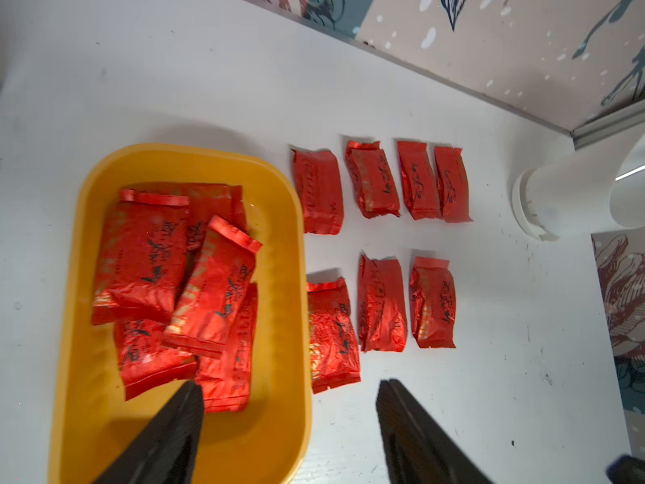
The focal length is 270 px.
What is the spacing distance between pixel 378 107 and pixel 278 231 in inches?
9.69

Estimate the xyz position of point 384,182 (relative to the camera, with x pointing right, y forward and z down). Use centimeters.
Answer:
(7.4, 34.4, -6.9)

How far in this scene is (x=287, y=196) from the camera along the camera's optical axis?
24.0cm

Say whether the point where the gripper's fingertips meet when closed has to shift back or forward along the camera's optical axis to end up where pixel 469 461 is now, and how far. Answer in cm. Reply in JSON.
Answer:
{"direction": "back", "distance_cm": 2.8}

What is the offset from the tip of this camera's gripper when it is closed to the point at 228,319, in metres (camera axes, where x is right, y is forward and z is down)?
(-0.072, 0.134, 0.014)

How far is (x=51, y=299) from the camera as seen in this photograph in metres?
0.20

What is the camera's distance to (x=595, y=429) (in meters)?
0.48

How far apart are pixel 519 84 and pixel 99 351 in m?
0.73

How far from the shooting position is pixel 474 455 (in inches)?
14.21

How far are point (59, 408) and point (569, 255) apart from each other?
27.89 inches

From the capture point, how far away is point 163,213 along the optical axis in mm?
207

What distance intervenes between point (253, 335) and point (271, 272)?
0.193 feet

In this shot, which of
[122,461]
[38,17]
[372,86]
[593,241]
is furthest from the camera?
[593,241]

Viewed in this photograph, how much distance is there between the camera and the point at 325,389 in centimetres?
27.1

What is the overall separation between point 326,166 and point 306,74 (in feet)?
0.42

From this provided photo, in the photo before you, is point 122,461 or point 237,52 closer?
point 122,461

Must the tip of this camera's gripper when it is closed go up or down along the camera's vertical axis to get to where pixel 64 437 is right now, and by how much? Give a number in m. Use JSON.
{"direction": "down", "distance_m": 0.060}

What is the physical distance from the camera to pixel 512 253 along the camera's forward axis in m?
0.47

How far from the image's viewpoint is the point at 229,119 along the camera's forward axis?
28.9 cm

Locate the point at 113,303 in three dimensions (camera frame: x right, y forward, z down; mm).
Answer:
(-152, 182, 42)

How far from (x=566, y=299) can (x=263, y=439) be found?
0.54 m

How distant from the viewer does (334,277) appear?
1.033ft

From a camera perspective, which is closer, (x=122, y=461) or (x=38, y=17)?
(x=122, y=461)

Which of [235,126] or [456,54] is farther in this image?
[456,54]

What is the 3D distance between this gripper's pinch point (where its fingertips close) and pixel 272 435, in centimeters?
17.3

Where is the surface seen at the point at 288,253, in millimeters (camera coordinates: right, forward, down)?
(-32, 245, 10)

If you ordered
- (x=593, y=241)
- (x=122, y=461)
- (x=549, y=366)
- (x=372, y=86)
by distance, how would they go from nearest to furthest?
(x=122, y=461) < (x=372, y=86) < (x=549, y=366) < (x=593, y=241)
